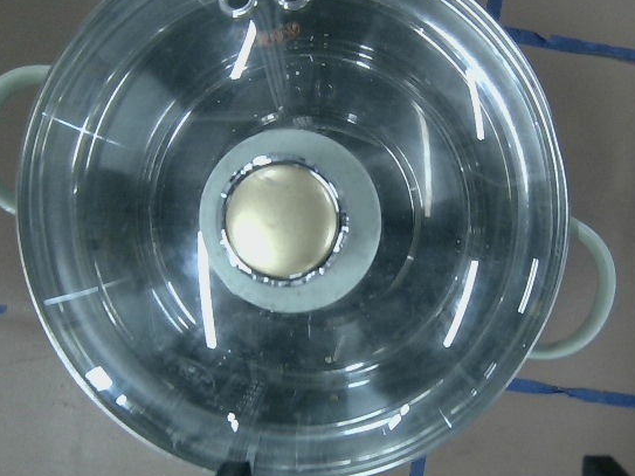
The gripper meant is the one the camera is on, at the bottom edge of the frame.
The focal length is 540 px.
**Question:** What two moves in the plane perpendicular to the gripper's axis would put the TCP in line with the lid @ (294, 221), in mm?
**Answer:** left 38mm / up 74mm

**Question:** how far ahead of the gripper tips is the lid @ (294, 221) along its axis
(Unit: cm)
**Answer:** 2.6cm

